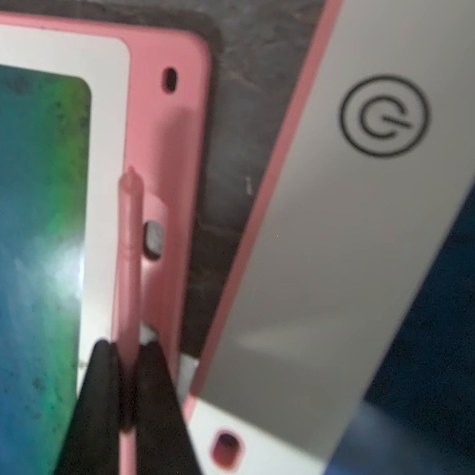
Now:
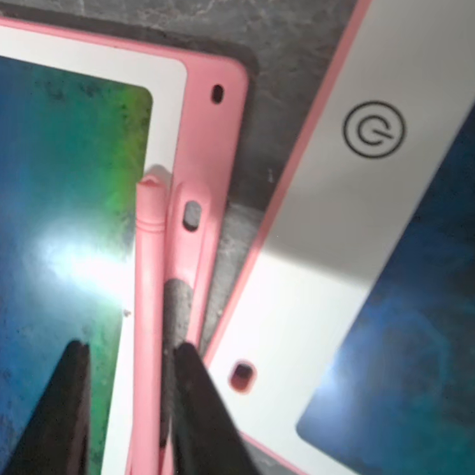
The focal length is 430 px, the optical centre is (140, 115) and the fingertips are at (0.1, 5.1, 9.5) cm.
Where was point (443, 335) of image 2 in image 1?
out of view
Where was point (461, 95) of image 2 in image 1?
out of view
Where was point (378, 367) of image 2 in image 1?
[408, 446]
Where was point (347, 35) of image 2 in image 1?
out of view
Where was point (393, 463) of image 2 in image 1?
out of view
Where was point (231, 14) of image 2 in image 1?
out of view
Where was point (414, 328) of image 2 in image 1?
[458, 395]
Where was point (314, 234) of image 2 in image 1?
[309, 263]
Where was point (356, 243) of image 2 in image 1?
[368, 276]
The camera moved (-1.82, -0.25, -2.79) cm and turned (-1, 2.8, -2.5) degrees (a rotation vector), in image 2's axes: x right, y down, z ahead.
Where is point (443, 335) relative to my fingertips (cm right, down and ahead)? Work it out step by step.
Match in image 1: out of view, so can't triangulate
Depth ~ 10.4 cm
Right of the camera ~ 7.4 cm
Down from the camera ~ 5.0 cm
Offset = (right, down, depth) - fingertips = (7.4, 5.0, 10.4) - (0.1, 5.1, 9.5) = (7.3, -0.1, 0.9) cm
Would the fingertips close on that exact spot? no
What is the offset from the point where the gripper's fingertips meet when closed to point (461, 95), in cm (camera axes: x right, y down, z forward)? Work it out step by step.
Match in image 1: out of view, so can't triangulate
Depth ~ 9.4 cm
Right of the camera = (x - centre x) * depth / focal length = (461 - 140) * 9.4 / 430 = 7.0 cm
Down from the camera = (y - centre y) * depth / focal length = (95 - 115) * 9.4 / 430 = -0.4 cm
Offset = (right, down, depth) - fingertips = (7.0, -0.4, 9.4) - (0.1, 5.1, 9.5) = (6.9, -5.5, -0.1) cm
Would the fingertips close on that exact spot? no
